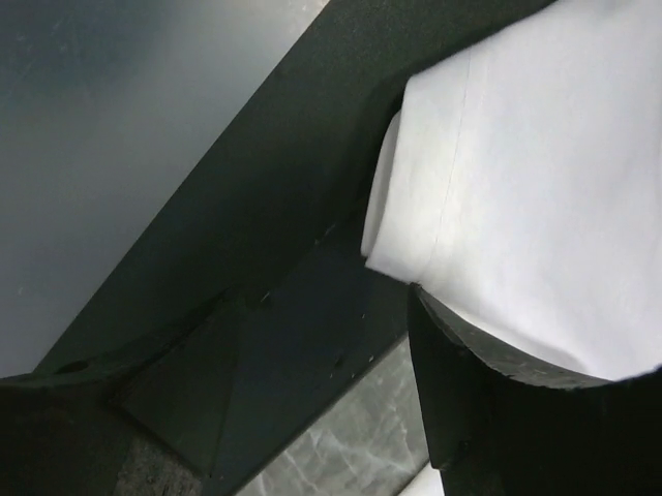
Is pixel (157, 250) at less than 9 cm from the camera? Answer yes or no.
no
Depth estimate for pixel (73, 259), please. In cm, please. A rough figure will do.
17 cm
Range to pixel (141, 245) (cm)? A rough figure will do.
17 cm
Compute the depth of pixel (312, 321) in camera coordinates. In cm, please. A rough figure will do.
19 cm
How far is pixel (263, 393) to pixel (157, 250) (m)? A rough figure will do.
0.08 m
